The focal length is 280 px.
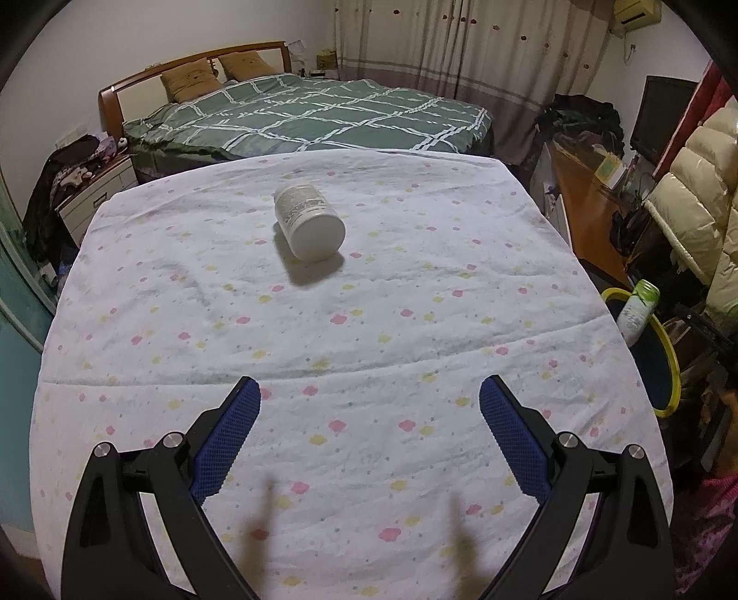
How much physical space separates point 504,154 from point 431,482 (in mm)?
3101

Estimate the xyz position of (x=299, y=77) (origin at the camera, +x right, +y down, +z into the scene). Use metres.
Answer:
(-0.616, -2.068, 1.915)

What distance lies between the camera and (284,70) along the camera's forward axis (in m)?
2.079

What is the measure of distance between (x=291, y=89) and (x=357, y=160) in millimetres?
1991

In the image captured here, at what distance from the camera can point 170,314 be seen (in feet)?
0.624

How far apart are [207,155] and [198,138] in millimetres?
193

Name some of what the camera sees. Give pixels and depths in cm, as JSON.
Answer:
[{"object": "white jar", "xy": [309, 222], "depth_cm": 20.7}, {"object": "flowered sheet", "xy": [184, 323], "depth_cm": 18.6}]

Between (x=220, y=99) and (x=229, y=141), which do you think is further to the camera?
(x=220, y=99)

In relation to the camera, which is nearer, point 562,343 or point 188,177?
point 562,343

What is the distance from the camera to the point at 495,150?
2.386 m

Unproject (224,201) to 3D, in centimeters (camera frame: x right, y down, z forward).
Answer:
(-16.4, -11.9, 28.2)

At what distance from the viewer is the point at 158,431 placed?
134 mm

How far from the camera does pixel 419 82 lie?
226.2 cm

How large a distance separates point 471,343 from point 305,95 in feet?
6.427

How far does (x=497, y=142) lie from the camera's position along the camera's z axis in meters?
2.327

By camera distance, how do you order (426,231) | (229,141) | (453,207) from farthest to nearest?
(229,141) → (453,207) → (426,231)

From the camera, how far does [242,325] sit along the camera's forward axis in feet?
0.627

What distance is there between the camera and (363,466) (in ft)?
0.462
